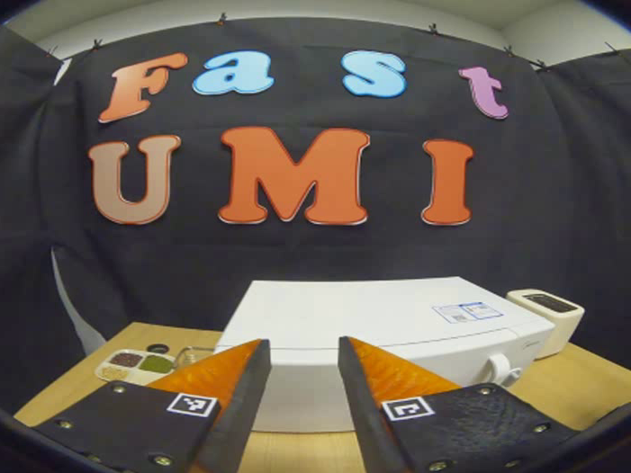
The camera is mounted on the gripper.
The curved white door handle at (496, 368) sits 9.9 inches from the camera.
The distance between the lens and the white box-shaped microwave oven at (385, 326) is 13.6 inches.
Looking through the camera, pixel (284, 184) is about 27.4 inches away.
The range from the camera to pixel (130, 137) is 25.9 inches.
